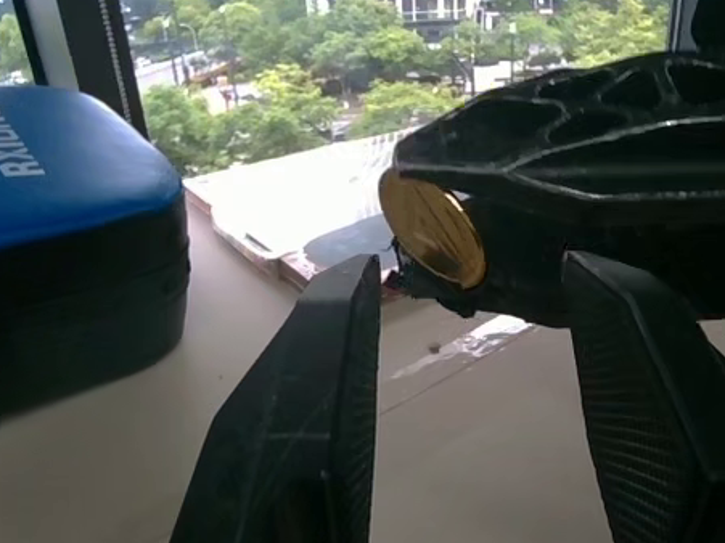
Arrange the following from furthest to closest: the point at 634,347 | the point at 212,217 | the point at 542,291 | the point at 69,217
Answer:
the point at 212,217 > the point at 69,217 > the point at 542,291 > the point at 634,347

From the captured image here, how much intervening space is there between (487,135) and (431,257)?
0.077ft

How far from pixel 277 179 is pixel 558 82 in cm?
46.6

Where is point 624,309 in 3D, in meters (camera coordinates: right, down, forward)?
(0.031, 0.004, 0.073)

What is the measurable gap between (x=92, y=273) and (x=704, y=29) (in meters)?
0.245

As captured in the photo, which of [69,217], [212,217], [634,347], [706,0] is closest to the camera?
[634,347]

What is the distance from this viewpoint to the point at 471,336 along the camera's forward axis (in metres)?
0.347

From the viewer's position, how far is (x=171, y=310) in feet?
1.032

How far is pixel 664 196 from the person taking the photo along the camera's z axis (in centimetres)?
7.9

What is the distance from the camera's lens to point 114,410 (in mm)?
312

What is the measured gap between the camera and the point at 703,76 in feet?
0.314

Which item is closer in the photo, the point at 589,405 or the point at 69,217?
the point at 589,405

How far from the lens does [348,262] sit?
0.096 m

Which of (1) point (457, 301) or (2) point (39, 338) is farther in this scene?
(2) point (39, 338)

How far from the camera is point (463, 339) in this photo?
34.4cm

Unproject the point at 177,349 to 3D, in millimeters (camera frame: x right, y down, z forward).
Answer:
(-99, 42, 353)

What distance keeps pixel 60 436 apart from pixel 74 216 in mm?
103

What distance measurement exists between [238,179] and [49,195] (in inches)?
11.56

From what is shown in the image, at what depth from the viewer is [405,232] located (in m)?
0.111

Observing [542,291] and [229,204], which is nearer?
[542,291]

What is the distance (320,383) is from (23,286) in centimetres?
23.5

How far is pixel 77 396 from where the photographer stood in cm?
31.7

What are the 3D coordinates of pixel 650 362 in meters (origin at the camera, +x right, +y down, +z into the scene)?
(0.031, 0.010, 0.065)
